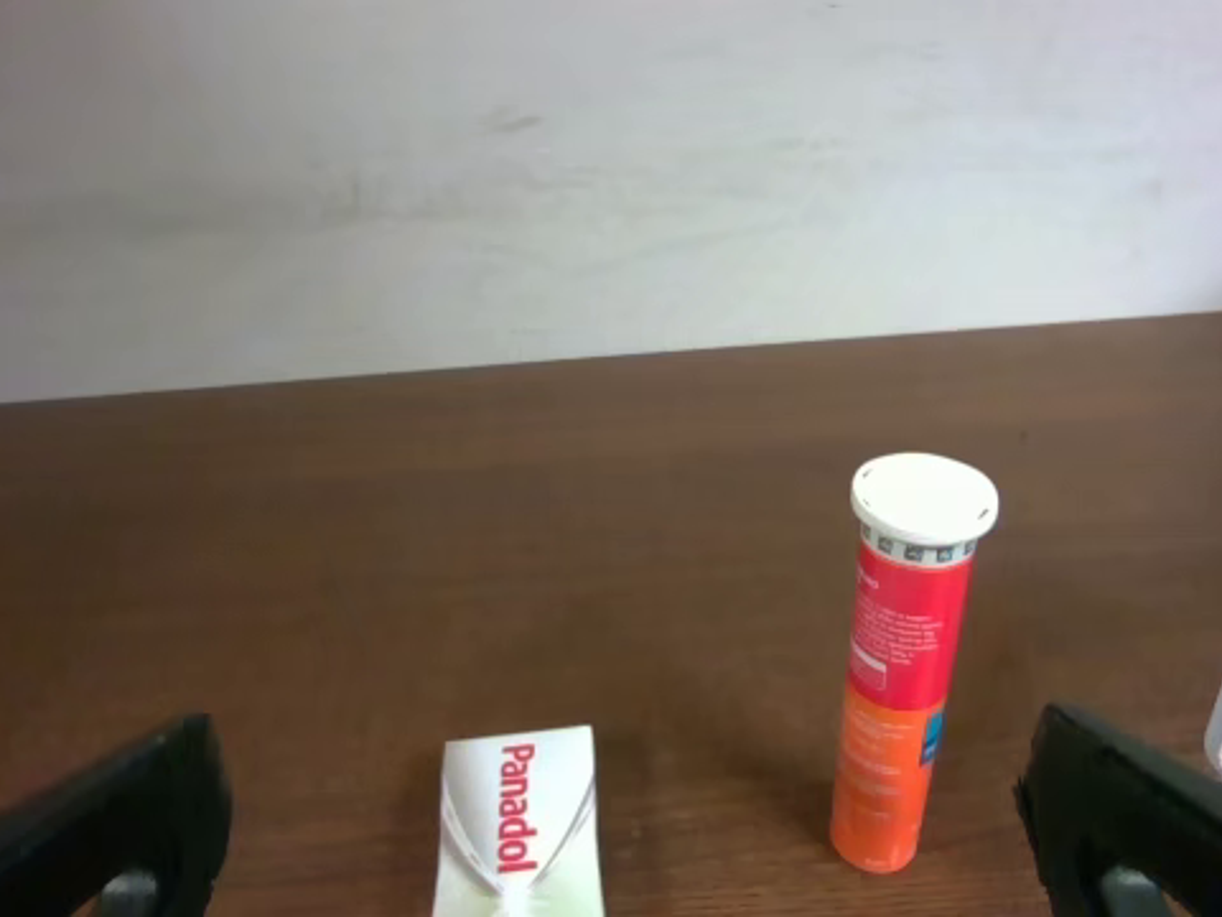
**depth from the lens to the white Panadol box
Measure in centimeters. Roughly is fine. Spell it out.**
Twenty-six centimetres.

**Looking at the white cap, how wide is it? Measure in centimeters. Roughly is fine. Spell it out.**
Three centimetres.

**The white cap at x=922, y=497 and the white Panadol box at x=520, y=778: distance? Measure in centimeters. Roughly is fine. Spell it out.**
Fifteen centimetres.

